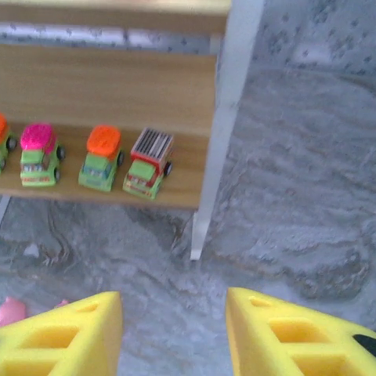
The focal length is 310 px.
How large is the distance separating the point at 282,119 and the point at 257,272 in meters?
0.268

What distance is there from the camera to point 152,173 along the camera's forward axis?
0.811 feet

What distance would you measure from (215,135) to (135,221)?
0.279m

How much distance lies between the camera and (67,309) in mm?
76

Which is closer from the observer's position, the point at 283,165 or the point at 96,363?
the point at 96,363

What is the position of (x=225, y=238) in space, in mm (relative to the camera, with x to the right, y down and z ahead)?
(52, 69, 423)

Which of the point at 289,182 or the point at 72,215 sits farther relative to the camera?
the point at 289,182

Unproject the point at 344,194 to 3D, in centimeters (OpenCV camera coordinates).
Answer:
(23.3, 1.0, 46.6)

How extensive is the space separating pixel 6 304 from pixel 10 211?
0.448 ft

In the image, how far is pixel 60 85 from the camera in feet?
1.073

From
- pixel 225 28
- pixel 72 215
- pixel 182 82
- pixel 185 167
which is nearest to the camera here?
pixel 225 28

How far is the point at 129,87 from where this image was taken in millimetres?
329

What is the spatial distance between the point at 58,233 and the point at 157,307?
0.556 feet

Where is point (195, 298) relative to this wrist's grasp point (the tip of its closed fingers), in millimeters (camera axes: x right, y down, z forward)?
(13, 103, 291)

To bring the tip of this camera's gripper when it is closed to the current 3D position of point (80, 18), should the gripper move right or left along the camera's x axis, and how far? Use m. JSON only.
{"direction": "left", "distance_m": 0.040}

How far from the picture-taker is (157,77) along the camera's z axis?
13.33 inches

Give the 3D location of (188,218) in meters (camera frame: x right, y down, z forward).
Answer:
(0.000, 0.043, 0.435)

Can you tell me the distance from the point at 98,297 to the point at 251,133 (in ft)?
1.519

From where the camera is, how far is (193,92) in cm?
33.0

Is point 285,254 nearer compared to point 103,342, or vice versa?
point 103,342

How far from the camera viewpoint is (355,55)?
1.913ft

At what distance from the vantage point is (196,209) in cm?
26.8

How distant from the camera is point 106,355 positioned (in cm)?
7.3

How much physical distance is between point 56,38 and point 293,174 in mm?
525

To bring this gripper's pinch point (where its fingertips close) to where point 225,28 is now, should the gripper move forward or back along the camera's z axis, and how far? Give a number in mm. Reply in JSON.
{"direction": "forward", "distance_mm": 28}

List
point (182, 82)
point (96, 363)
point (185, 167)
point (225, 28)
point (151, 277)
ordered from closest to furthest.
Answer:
point (96, 363) < point (225, 28) < point (185, 167) < point (182, 82) < point (151, 277)

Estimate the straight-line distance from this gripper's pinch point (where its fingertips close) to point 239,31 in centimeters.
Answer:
10.3
